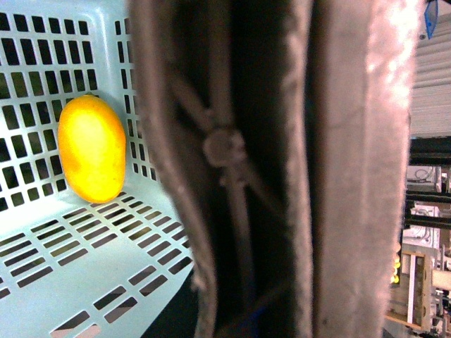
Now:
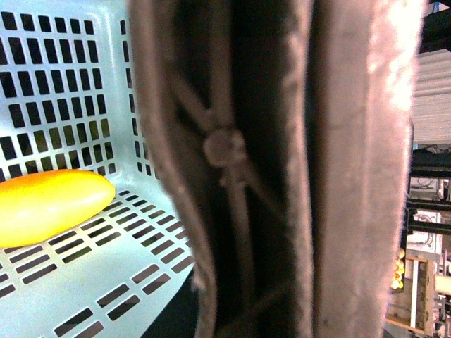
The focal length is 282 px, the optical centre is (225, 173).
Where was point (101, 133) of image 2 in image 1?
moved
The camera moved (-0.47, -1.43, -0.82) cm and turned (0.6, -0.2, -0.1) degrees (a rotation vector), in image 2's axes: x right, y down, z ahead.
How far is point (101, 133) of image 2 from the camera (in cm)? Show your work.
In image 1: it moved, so can't triangulate
Depth by eye ≈ 31.3 cm
